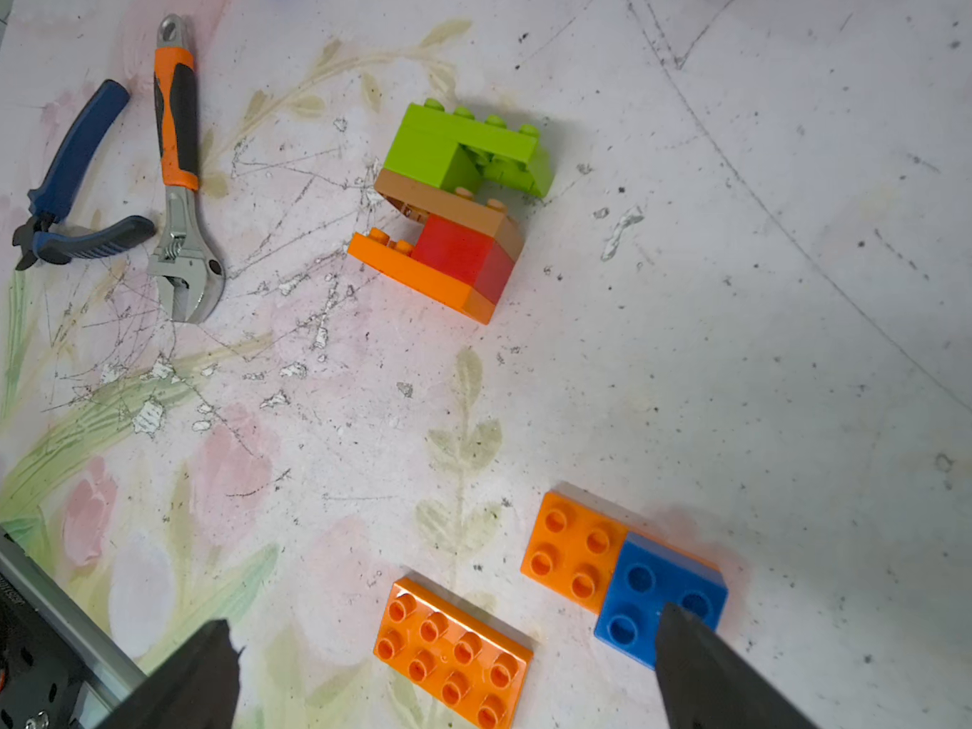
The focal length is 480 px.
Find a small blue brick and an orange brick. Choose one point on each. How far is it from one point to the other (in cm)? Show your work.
Small blue brick: pixel (661, 577), depth ≈ 15.2 cm
Orange brick: pixel (442, 648), depth ≈ 19.9 cm
Difference across the image ≈ 8.4 cm
Depth difference = 19.9 − 15.2 = 4.7 cm
Straight-line distance = √(difference across the image² + depth difference²) = √(8.4² + 4.7²) = 9.6 cm
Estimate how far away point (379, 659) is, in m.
0.221
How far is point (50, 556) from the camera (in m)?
0.328
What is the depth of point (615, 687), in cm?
18.0
